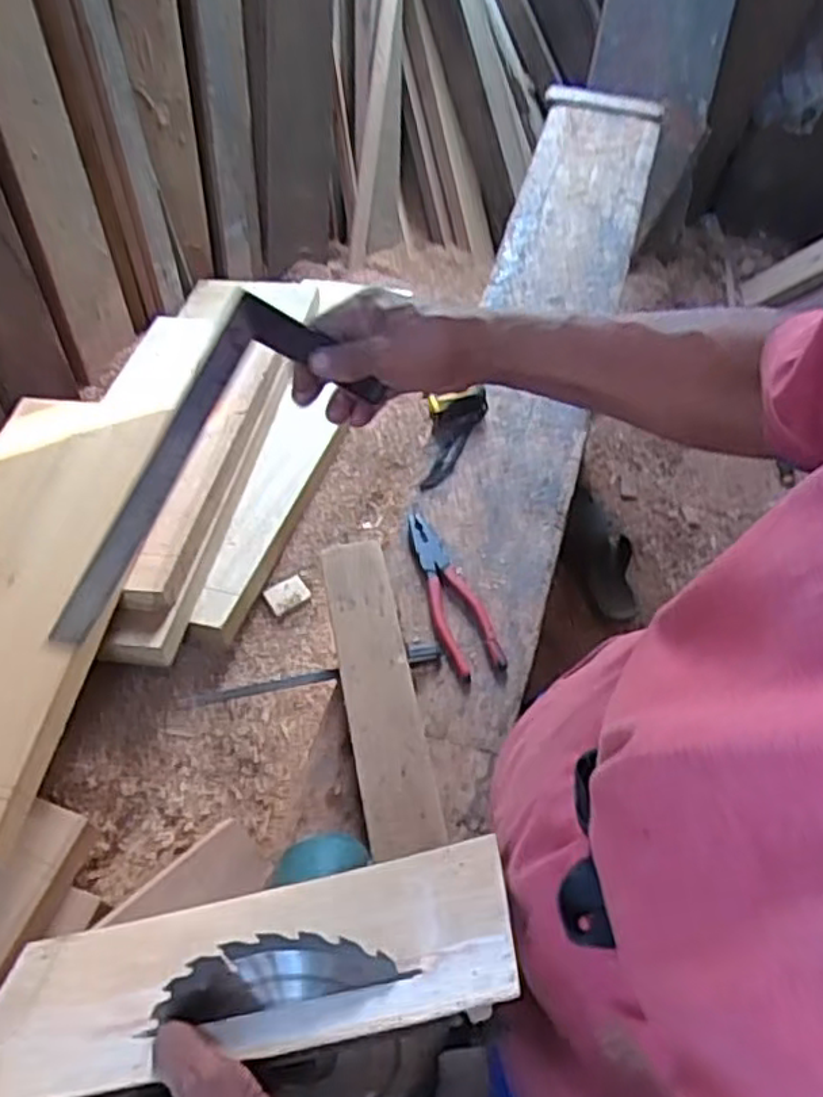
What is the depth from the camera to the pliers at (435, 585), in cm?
85.2
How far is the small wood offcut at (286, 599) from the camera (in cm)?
101.2
